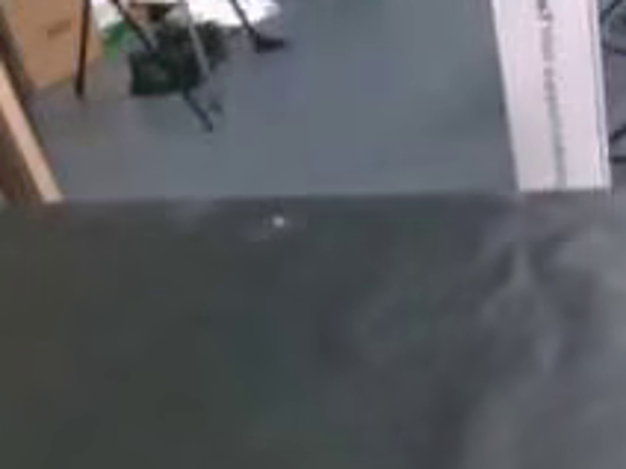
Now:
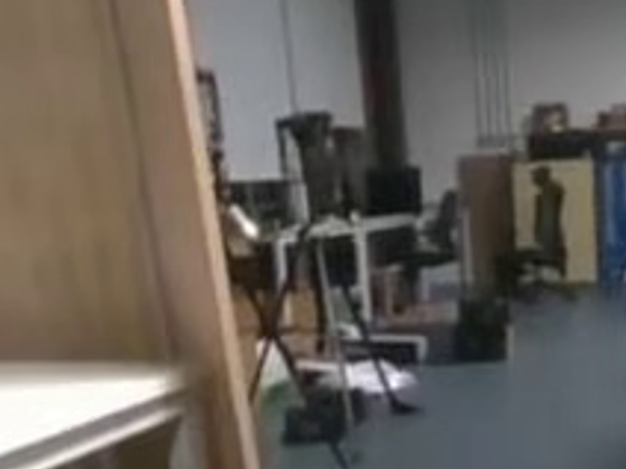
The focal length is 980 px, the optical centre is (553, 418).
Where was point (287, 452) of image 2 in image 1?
[138, 105]
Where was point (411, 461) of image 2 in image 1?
[280, 106]
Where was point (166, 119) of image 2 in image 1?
out of view
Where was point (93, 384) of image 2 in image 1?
out of view
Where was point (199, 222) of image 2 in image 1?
out of view
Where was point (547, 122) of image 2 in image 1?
out of view
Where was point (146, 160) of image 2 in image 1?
out of view
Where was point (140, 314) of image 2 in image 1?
out of view
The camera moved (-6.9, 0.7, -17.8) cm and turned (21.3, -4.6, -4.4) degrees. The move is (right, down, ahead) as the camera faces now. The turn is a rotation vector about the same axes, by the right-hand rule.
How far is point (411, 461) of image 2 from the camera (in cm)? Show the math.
Match in image 1: (280, 106)
Lens distortion: small
With the camera's turn undone = (280, 106) rotated by (-21.3, 4.6, 4.4) degrees = (384, 467)
Disparity in x = 384 - 411 = -27 px
Pixels from centre = 384 - 553 = -169 px
Depth = (focal length * move right - pixels from centre * move ahead) / disparity = (980 * (-6.9) - (-169) * (-17.8)) / (-27) = (-6762 - 3008.2) / (-27) = -9770.2 / (-27) = 361.9 cm
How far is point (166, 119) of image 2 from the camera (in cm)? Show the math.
Match in image 1: out of view, so can't triangulate
Estimated depth ~ 136.2 cm
